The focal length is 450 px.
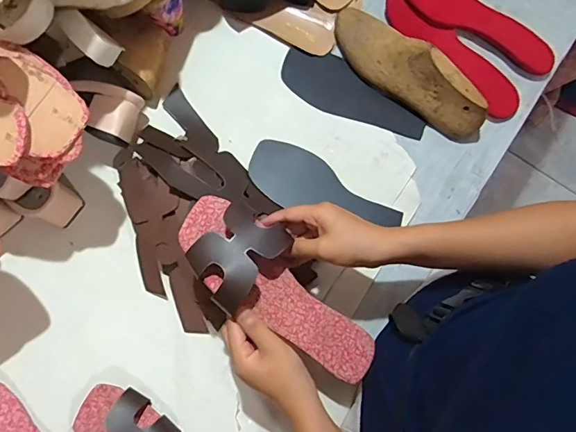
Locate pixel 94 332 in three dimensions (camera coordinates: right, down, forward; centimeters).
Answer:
(-23.4, 14.1, 54.3)

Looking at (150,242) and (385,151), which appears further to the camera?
(385,151)

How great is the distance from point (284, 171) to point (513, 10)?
1.349ft

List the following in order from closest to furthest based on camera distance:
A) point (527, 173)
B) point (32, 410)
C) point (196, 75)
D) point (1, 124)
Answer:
point (1, 124), point (32, 410), point (196, 75), point (527, 173)

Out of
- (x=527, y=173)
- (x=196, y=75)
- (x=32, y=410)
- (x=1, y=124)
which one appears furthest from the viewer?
(x=527, y=173)

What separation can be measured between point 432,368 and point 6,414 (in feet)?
1.532

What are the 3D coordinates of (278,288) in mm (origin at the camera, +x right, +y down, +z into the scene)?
(-10, 74, 460)

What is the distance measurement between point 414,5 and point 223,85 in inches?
11.41

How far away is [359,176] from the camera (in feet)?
1.905

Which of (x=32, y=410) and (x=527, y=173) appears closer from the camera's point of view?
(x=32, y=410)

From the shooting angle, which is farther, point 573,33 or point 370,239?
point 573,33

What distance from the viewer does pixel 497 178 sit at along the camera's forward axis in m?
1.376

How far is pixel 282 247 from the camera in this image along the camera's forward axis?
437 mm

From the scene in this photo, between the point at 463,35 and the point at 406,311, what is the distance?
0.409 m

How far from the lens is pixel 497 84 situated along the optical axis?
60.8cm

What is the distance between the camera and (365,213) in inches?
22.64

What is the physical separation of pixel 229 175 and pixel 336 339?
0.236 m

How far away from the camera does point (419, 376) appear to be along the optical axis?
40.6cm

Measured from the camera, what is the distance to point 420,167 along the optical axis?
591 millimetres

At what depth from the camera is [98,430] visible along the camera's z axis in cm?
49.9

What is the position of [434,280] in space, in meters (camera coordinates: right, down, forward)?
(0.165, 0.073, 0.507)

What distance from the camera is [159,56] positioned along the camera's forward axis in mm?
580

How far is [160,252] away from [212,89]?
0.234 m
